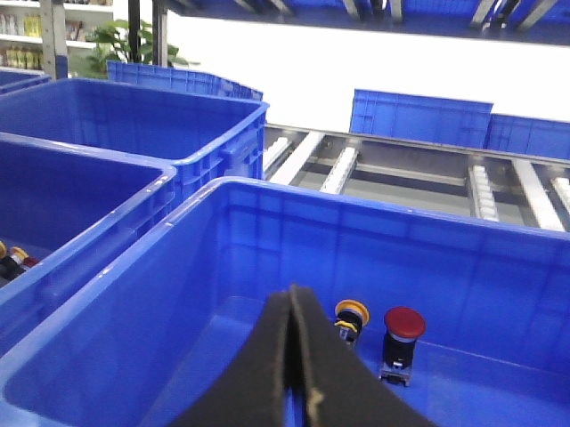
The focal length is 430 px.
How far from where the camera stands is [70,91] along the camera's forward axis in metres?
0.83

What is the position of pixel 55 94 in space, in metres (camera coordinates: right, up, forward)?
(-0.427, 0.201, 0.808)

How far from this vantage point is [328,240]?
453mm

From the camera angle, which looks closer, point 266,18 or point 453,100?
point 453,100

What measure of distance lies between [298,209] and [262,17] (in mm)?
1257

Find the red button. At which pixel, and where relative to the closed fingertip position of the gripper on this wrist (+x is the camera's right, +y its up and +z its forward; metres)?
[403,326], offset (0.103, -0.078, 0.279)

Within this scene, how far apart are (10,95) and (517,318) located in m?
0.79

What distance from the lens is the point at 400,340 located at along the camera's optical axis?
0.40m

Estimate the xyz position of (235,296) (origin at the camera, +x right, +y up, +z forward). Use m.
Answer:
(-0.063, -0.111, 0.521)

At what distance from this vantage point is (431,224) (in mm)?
410

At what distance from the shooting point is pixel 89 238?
1.124 ft

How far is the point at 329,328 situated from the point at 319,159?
2.998 ft

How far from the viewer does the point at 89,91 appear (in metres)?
0.82

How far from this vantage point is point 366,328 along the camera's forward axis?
1.589 feet

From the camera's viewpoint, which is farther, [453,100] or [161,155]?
[453,100]

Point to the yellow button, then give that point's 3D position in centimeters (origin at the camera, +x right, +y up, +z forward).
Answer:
[352, 314], at (6.7, -11.6, 46.0)

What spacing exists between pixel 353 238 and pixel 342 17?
3.875 feet

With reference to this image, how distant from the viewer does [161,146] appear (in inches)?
32.49

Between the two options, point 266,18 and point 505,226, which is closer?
point 505,226
